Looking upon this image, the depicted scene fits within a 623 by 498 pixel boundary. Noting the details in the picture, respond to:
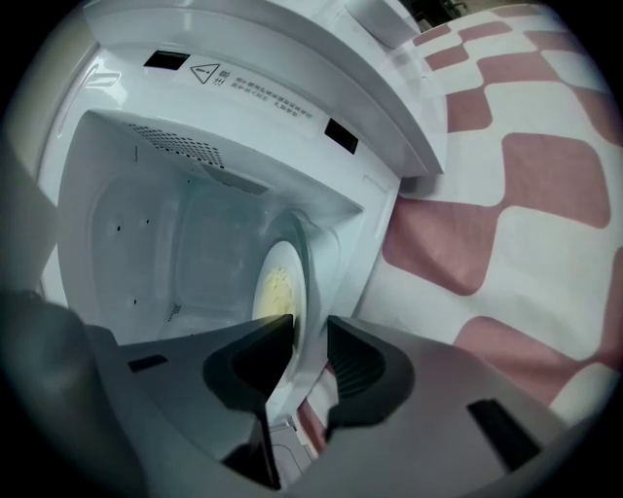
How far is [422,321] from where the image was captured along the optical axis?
83mm

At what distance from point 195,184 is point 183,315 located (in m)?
0.271

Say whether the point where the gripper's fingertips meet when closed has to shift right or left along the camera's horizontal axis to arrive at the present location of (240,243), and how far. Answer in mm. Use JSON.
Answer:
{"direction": "left", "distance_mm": 147}

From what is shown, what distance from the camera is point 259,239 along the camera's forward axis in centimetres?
31.2

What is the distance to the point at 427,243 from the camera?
9.5 cm

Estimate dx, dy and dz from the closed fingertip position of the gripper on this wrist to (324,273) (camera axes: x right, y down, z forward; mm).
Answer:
(16, -31, 9)

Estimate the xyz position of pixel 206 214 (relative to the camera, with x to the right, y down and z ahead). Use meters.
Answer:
(-0.207, -0.061, 0.248)

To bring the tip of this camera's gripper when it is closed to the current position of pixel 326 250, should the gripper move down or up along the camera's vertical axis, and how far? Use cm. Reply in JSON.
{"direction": "up", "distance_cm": 4.9}

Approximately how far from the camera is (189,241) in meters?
0.242

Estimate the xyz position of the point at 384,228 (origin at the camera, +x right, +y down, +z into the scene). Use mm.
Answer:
(55, -13, 106)

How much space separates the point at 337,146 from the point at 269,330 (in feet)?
0.365

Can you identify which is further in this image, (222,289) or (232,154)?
(222,289)

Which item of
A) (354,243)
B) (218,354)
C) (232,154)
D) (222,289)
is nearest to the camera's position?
(218,354)

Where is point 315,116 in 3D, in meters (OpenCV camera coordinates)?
(0.002, -0.067, 0.061)

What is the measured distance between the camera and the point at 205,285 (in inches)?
10.92

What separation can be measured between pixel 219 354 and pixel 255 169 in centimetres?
10.4

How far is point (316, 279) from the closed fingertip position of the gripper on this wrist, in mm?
34

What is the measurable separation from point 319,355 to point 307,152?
15.0cm

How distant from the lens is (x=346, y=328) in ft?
0.275

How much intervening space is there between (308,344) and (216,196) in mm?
290

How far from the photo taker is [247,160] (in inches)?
2.80

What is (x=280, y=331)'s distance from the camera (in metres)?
0.089

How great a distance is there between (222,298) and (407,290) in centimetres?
36.0

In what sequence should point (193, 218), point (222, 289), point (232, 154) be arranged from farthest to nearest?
point (222, 289), point (193, 218), point (232, 154)

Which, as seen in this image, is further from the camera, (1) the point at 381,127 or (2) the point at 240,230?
(2) the point at 240,230

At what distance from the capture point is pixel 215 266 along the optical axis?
28.1cm

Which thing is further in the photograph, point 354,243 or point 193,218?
point 193,218
